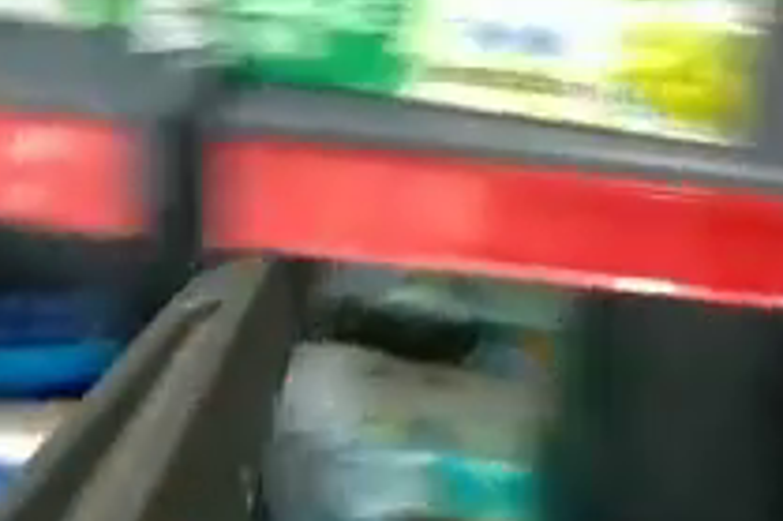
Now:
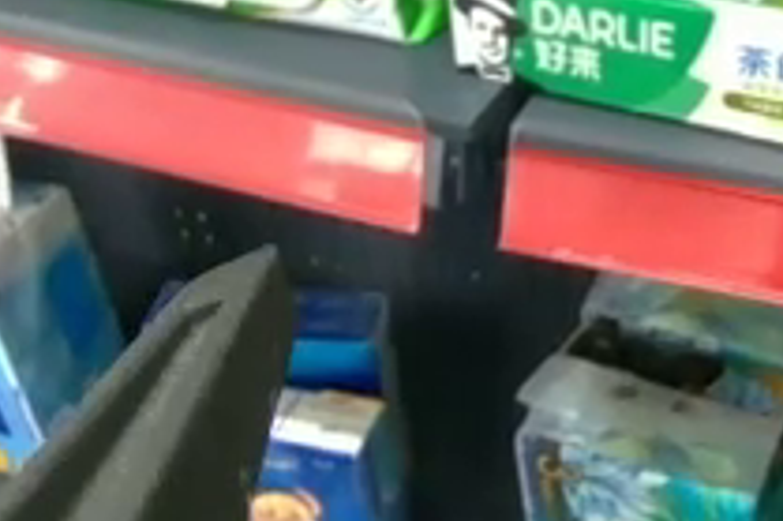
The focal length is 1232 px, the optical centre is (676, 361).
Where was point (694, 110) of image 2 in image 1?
[414, 85]
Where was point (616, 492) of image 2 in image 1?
[382, 475]
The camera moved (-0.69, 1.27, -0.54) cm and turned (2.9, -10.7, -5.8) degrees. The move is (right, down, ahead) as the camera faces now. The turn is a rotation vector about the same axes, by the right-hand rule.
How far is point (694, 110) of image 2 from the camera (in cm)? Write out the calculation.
Match in image 1: (414, 85)
Lens distortion: small
Without the rotation = (414, 85) rotated by (-2.9, 10.7, 5.8) degrees = (674, 142)
Parallax in y = 142 − 110 = 32 px
Pixels from centre = 142 − 361 = -219 px
Depth = (focal length × move down − pixels from centre × move ahead) ÷ parallax = (1232 × 1.27 − (-219) × (-0.54)) ÷ 32 = (1564.64 − 118.26) ÷ 32 = 1446.38 ÷ 32 = 45.2 cm
